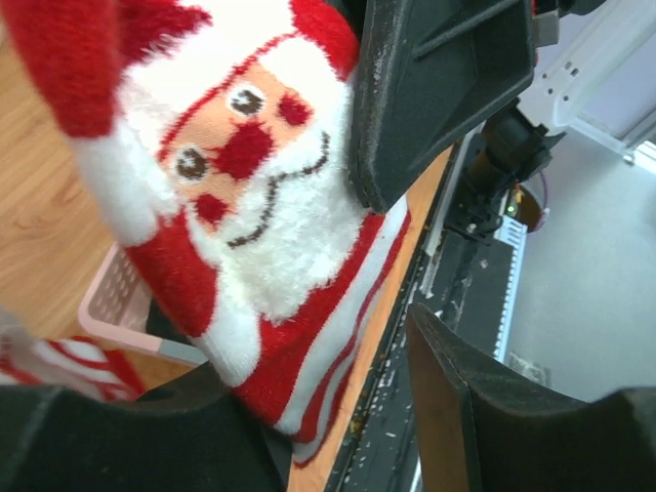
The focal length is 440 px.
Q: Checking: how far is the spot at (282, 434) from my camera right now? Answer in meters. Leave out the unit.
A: 0.099
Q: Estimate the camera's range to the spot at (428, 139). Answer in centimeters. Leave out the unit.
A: 10.4
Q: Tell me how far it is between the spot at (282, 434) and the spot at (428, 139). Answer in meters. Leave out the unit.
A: 0.076
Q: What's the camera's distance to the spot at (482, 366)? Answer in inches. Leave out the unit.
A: 3.4
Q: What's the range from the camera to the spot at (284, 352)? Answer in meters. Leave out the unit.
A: 0.084
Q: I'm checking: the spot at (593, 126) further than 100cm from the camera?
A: no
